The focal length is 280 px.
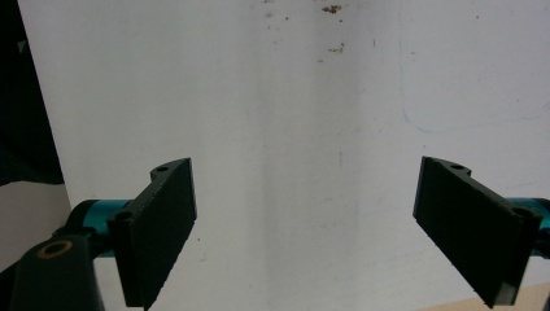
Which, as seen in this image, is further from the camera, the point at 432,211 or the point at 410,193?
the point at 410,193

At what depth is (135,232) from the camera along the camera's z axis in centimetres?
6.5

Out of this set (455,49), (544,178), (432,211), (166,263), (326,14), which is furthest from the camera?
(544,178)

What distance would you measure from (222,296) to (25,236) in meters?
1.010

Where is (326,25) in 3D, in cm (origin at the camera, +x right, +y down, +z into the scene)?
(4.3, -10.9, 23.5)

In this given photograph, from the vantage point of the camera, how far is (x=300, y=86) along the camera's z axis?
241mm

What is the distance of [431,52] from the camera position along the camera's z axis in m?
0.253

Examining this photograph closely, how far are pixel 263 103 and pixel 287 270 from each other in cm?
16.1

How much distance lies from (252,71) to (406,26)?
5.58 inches

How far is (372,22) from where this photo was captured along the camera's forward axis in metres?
0.241

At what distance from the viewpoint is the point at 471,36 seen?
25.6 cm

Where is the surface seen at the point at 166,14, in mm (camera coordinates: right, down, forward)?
(-84, -109, 217)

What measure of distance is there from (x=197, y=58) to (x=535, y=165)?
35.1 cm

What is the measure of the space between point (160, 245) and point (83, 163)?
198 mm

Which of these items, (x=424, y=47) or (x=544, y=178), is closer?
(x=424, y=47)

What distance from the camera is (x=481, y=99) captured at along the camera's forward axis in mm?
269

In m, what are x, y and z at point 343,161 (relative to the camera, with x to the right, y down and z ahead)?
(0.063, 0.006, 0.260)

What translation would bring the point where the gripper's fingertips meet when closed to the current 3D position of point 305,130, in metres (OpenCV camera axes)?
(0.018, -0.029, 0.137)

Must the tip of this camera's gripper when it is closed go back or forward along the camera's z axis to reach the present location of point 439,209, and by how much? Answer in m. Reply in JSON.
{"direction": "back", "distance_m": 0.018}

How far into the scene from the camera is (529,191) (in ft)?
0.977

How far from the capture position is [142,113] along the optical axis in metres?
0.228

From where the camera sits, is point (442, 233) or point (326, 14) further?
point (326, 14)

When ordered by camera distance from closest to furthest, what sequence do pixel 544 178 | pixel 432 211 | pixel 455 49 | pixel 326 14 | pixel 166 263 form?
pixel 166 263, pixel 432 211, pixel 326 14, pixel 455 49, pixel 544 178

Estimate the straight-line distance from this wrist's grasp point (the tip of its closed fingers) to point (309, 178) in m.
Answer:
0.148

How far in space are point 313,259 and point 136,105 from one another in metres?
0.212

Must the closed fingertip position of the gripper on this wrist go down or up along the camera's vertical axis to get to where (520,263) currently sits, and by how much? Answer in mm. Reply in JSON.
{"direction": "down", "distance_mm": 20}

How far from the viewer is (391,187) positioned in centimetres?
27.2
